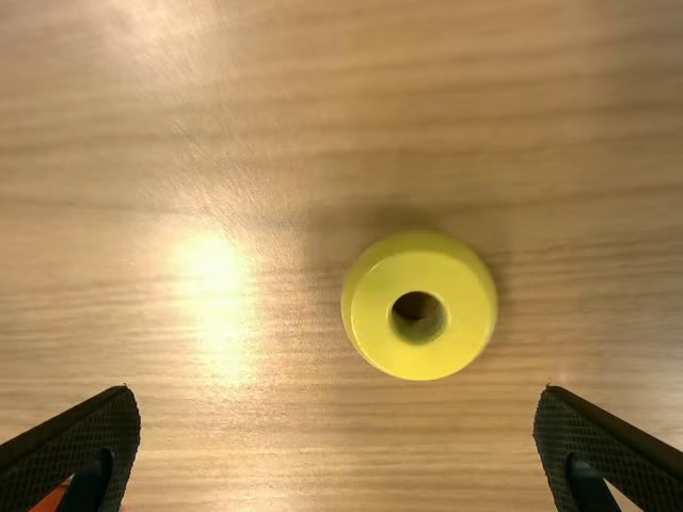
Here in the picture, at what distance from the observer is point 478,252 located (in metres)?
0.143

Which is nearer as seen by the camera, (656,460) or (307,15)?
(656,460)

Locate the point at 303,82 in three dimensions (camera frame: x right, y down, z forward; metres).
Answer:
(-0.010, -0.059, 0.139)

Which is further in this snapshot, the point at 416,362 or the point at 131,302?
the point at 131,302

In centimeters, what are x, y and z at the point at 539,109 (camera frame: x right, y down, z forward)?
(6.5, -4.7, 13.1)

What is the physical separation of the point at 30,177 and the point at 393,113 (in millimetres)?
143

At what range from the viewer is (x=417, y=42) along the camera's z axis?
0.131 meters

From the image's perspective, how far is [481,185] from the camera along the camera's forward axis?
13.8 centimetres

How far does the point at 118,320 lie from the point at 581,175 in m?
0.181

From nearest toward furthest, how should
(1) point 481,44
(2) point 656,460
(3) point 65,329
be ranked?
1. (2) point 656,460
2. (1) point 481,44
3. (3) point 65,329

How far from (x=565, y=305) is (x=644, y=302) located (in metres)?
0.025

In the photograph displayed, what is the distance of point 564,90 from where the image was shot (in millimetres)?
128

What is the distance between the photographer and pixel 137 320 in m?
0.170

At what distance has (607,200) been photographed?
134mm

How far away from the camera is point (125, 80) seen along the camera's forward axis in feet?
0.483

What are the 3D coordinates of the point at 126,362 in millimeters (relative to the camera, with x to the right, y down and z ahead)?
(-89, 44, 175)

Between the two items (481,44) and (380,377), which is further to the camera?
(380,377)

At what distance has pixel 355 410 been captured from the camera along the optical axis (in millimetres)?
165

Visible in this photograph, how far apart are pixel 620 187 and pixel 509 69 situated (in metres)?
0.052

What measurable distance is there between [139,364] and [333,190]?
11.1 cm

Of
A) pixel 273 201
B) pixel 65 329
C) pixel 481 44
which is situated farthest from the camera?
pixel 65 329

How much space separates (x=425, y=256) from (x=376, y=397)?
0.067 metres

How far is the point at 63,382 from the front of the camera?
0.599 feet
